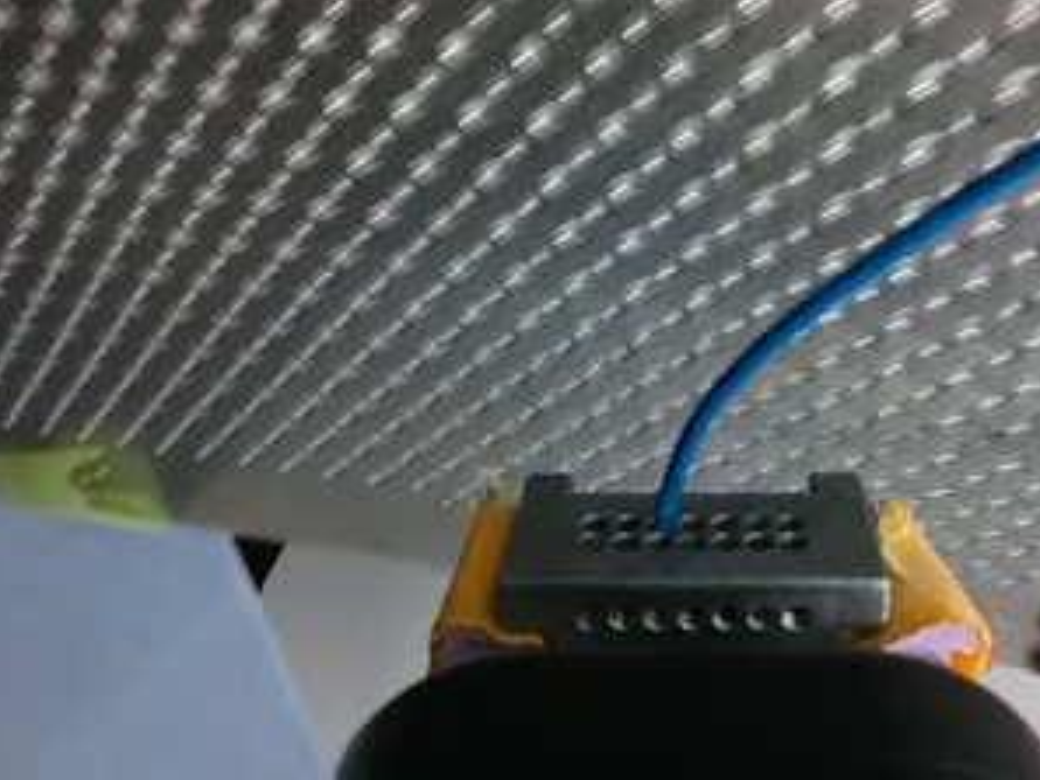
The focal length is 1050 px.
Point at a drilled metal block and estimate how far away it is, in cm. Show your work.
Position in the image: (765, 578)
Edge pixels: (505, 563), (884, 563)
Size in pixels = 884 − 505 = 379 px
Actual size ≈ 4.0 cm
Distance = focal length × actual size ÷ size in pixels = 1050 × 4.0 ÷ 379 = 11.1 cm
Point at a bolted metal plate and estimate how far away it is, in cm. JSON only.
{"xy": [386, 201], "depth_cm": 31.9}
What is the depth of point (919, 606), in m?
0.11
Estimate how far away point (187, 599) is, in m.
0.58
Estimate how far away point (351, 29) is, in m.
0.28
